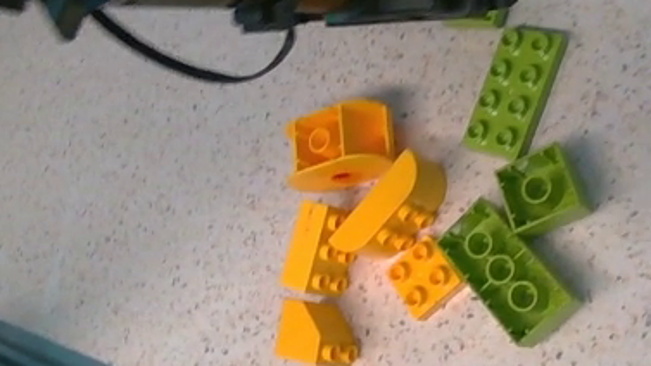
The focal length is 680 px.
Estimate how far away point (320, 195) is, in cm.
39.8
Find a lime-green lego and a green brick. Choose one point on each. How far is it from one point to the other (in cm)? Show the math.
Lime-green lego: at (530, 302), depth ≈ 30.1 cm
Green brick: at (543, 190), depth ≈ 30.5 cm
Gap across the image ≈ 5.1 cm
Depth gap = 30.5 − 30.1 = 0.4 cm
Straight-line distance = √(gap across the image² + depth gap²) = √(5.1² + 0.4²) = 5.1 cm
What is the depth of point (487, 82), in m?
0.34
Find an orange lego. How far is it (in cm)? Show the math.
Location: (342, 144)
Opposite edges: (293, 147), (394, 143)
Size in pixels = √((394 − 293)² + (147 − 143)²) = 101 px
Actual size ≈ 5.5 cm
Depth = focal length × actual size ÷ size in pixels = 680 × 5.5 ÷ 101 = 37.0 cm
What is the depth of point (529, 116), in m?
0.32
